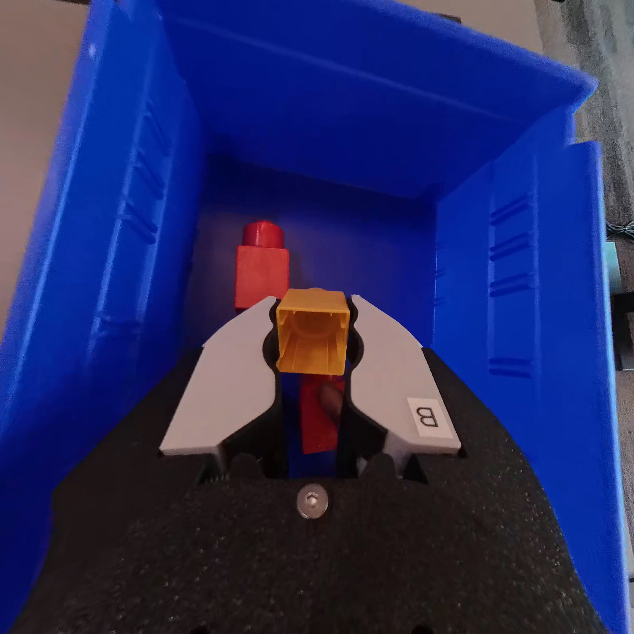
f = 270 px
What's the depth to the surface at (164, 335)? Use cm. I'd estimate 15.0 centimetres.
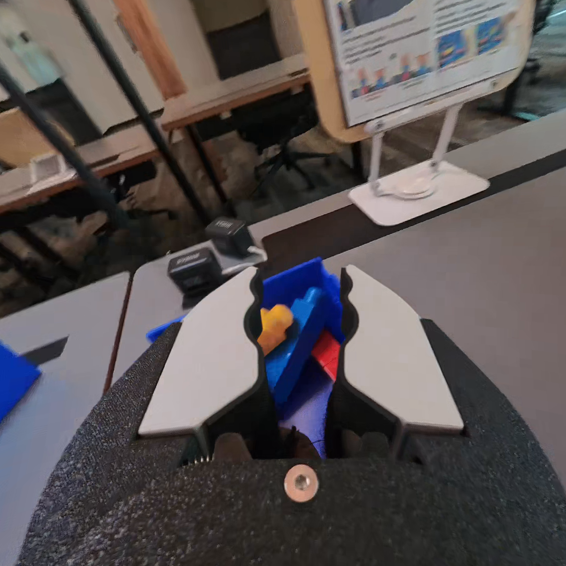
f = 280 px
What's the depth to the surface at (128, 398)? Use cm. I'd estimate 7.1 centimetres.
